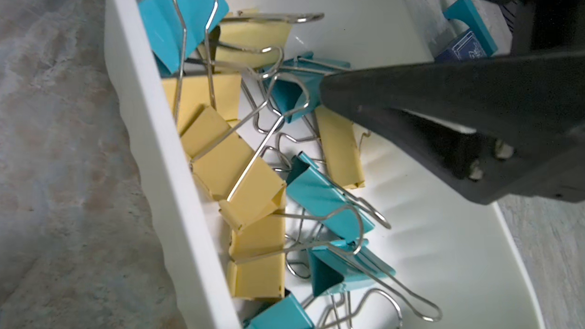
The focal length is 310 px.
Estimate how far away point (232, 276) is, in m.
0.141
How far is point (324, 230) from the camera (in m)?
0.171
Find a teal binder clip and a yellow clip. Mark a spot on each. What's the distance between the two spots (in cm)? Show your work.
Teal binder clip: pixel (312, 189), depth ≈ 17.2 cm
Yellow clip: pixel (337, 129), depth ≈ 19.1 cm
Offset in the image plane ≈ 3.9 cm
Depth offset = 19.1 - 17.2 = 1.9 cm
Total distance = √(offset in the image plane² + depth offset²) = √(3.9² + 1.9²) = 4.3 cm
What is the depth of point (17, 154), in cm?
11.5
